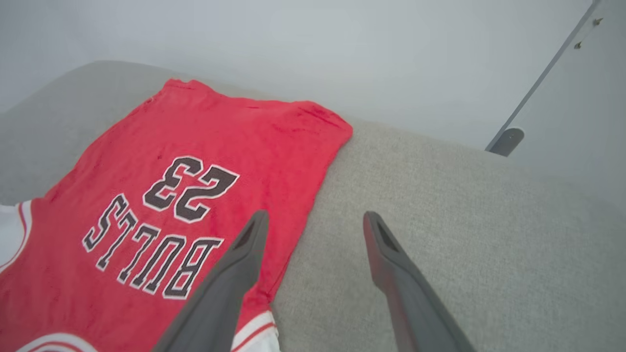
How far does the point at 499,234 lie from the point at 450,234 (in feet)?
0.194

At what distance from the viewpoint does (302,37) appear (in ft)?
1.650

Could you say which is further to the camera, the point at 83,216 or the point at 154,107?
the point at 154,107

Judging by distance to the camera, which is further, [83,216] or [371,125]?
[371,125]

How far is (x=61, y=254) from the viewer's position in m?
0.258

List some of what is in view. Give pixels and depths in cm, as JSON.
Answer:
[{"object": "garment", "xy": [195, 147], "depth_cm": 33.6}]

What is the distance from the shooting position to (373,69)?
0.499 m

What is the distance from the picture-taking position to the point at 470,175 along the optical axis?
322 mm

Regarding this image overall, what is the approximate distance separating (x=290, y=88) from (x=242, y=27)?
17.0 centimetres

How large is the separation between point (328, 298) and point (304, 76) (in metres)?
0.495

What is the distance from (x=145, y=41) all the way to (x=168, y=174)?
0.597 metres

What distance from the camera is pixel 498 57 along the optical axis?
1.316 feet

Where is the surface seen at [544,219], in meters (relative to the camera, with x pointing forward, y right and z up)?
(0.286, 0.284, -0.054)

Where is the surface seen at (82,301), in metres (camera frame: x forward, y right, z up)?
(0.232, -0.231, -0.127)

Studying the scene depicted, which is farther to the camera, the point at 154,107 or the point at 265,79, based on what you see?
the point at 265,79

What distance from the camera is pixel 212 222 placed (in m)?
0.268

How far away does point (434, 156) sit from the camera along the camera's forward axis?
1.116 ft

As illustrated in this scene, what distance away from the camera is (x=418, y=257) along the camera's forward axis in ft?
0.816
